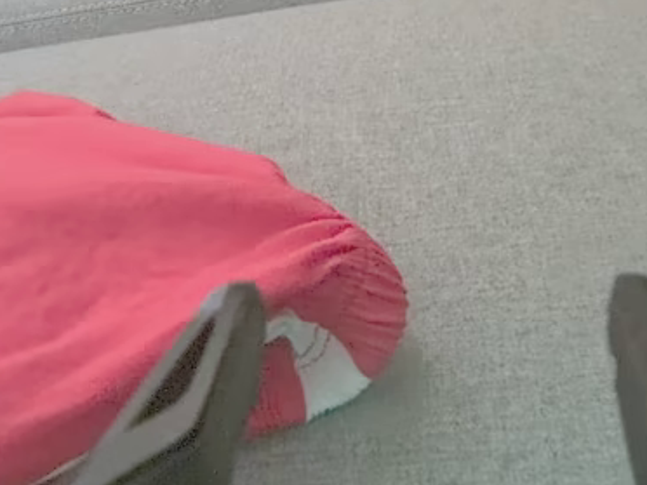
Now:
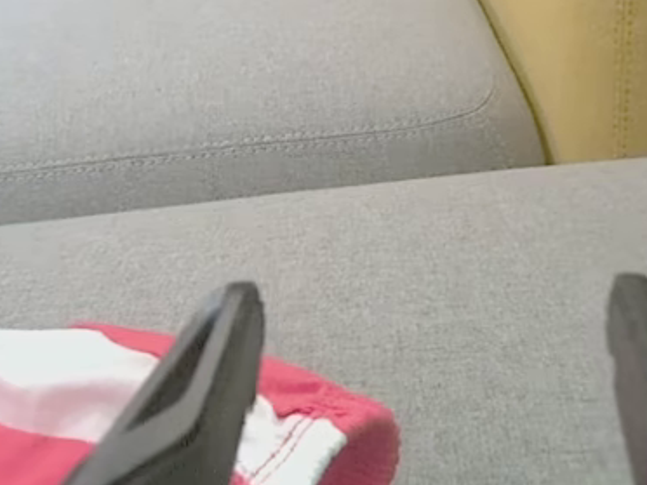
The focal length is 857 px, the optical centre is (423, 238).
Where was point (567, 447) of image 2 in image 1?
out of view
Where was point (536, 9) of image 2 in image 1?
out of view
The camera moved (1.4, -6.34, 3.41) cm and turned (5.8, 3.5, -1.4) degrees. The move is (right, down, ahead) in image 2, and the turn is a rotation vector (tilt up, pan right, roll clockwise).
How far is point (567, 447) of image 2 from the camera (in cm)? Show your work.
In image 1: out of view, so can't triangulate
Estimated depth ≈ 23.7 cm
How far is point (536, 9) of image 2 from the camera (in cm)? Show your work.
In image 1: out of view, so can't triangulate
Estimated depth ≈ 61.3 cm
